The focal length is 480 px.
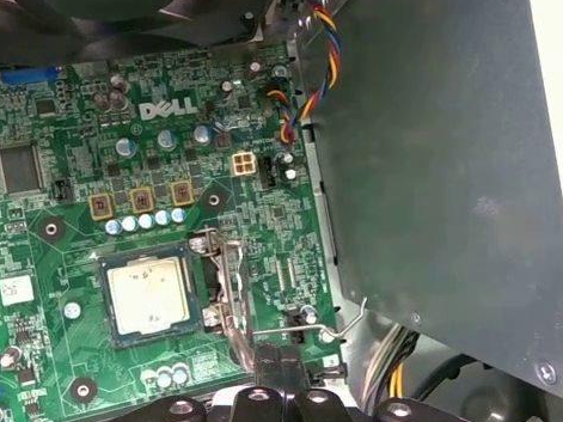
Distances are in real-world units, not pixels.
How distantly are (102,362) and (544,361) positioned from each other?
0.18 meters

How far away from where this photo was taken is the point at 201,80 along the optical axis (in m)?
0.23

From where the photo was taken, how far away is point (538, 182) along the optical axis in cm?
11.0

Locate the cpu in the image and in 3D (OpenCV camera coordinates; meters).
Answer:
(150, 294), at (-0.060, 0.038, 0.214)

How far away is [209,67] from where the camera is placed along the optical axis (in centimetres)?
22.8

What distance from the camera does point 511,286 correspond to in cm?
12.5

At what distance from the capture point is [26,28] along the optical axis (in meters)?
0.15

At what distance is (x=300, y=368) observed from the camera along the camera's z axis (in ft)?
0.48

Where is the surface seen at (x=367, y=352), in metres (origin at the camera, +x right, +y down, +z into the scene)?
(0.046, 0.076, 0.256)

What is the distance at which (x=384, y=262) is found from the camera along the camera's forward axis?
0.20 m

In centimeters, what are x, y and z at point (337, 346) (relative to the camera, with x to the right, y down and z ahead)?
(2.8, 6.9, 24.2)

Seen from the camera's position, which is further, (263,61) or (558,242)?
(263,61)

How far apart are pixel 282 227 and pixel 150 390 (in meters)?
0.10

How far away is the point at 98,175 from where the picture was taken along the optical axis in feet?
0.70

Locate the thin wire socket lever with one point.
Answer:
(307,329)

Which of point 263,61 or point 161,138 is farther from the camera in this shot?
point 263,61

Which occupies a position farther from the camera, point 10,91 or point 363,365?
point 363,365

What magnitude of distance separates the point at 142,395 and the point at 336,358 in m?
0.10

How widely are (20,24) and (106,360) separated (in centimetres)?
14.6
